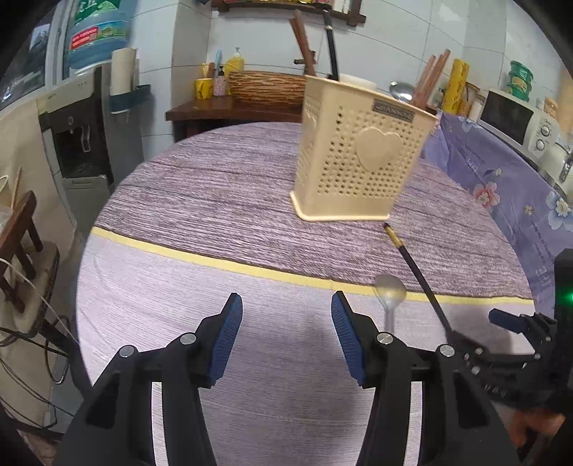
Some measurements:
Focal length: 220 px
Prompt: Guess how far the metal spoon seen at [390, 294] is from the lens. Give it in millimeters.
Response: 189 millimetres

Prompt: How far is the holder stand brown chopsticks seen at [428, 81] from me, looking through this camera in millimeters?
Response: 175 millimetres

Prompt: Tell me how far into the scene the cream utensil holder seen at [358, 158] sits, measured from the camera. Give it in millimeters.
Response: 202 millimetres

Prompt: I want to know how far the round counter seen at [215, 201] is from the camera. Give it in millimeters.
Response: 257 millimetres

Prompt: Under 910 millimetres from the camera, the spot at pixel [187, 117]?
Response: Yes

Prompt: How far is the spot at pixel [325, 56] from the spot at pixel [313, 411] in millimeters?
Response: 1308 millimetres

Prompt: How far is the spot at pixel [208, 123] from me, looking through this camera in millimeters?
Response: 730 millimetres

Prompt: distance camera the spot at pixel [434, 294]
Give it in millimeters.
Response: 197 millimetres

